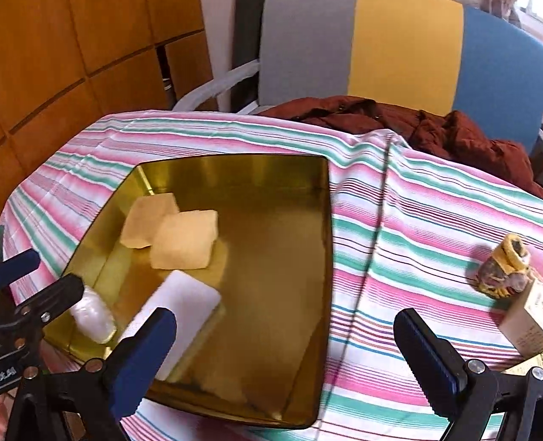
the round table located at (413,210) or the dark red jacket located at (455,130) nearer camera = The round table
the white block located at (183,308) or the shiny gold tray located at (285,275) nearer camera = The white block
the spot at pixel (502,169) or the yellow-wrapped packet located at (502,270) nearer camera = The yellow-wrapped packet located at (502,270)
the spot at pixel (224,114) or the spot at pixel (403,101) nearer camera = The spot at pixel (224,114)
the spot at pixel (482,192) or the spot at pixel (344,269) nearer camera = The spot at pixel (344,269)
